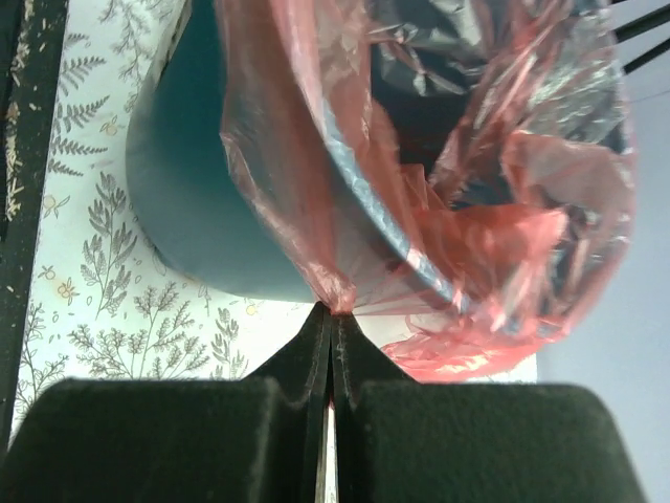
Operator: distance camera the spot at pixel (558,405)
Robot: 1.3 inches
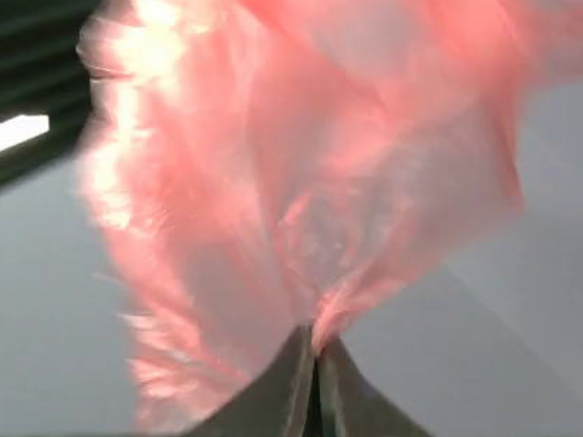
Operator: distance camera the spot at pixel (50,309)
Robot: 24.6 inches
